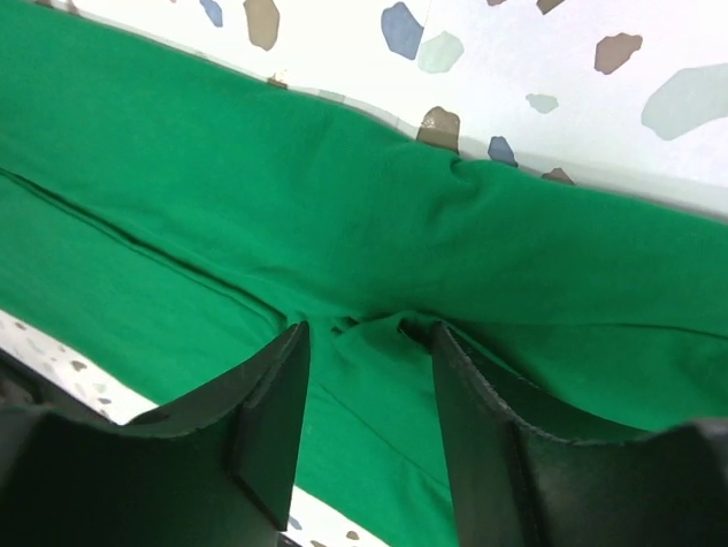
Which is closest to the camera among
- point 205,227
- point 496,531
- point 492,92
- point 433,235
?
point 496,531

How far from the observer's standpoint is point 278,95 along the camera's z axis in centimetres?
15.8

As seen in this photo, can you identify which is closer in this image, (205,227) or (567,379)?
(567,379)

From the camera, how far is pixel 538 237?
0.451ft

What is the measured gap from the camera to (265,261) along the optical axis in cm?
19.7

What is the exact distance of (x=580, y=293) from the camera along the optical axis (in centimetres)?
13.9

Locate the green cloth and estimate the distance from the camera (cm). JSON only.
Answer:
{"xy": [342, 204], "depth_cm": 16.4}

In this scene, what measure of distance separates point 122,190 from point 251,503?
0.600ft

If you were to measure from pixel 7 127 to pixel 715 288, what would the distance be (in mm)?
309

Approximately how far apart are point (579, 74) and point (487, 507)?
0.108 metres

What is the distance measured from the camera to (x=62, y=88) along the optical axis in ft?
0.661

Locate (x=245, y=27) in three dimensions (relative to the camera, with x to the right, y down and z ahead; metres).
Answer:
(-0.040, -0.083, 0.154)

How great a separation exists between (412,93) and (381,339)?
0.300 feet

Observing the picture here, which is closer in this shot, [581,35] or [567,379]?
[581,35]

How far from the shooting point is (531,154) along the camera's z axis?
133 mm

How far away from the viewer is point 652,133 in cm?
11.7

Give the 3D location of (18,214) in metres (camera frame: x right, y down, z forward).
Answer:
(-0.201, -0.034, 0.265)

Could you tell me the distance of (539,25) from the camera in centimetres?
11.8
